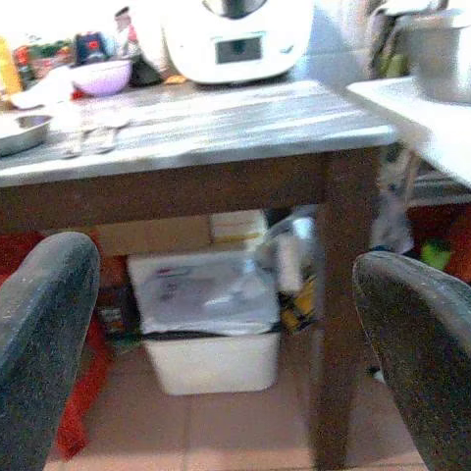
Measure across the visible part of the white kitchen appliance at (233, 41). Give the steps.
True size: about 27.6 cm
Endpoints: (167, 41), (307, 41)
Size in the image = 307 - 167 = 140 px
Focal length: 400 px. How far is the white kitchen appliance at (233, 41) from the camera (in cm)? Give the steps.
Depth = focal length * true size / size in the image = 400 * 27.6 / 140 = 78.9 cm
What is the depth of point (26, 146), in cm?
54.6
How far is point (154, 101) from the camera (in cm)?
77.3
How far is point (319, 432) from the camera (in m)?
0.752
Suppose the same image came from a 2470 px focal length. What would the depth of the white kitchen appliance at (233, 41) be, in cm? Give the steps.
Depth = focal length * true size / size in the image = 2470 * 27.6 / 140 = 486.9 cm
